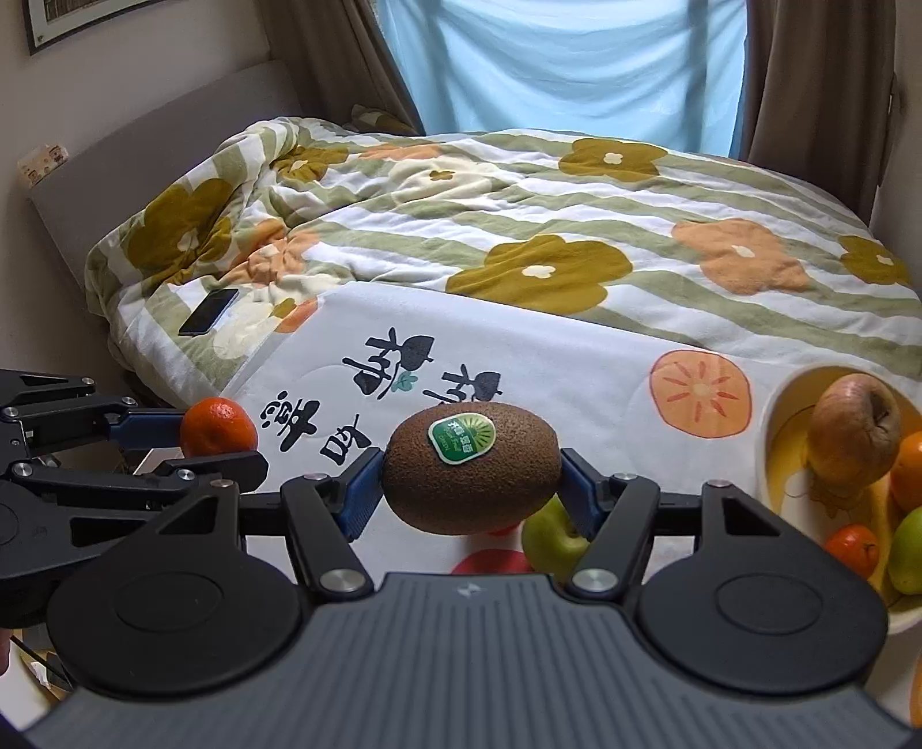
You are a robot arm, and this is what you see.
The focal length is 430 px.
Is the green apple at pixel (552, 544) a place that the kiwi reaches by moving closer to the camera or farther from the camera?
farther
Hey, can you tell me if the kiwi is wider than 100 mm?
no
